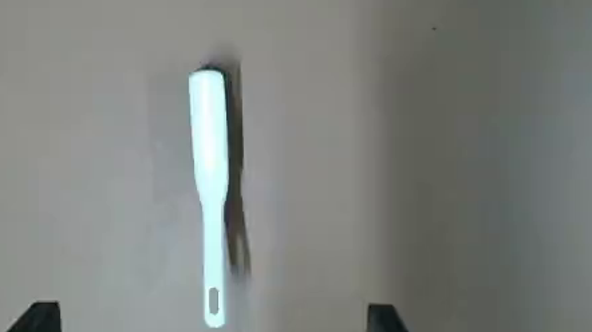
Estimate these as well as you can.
Relative to the gripper, is the brush @ 209,192 on the left? Yes or no?
Yes.
From the tips of the fingers, how far forward along the approach axis is the brush @ 209,192? (in cm) A rough figure will do.
The approach-axis offset between the TCP and the brush @ 209,192 is 41 centimetres.
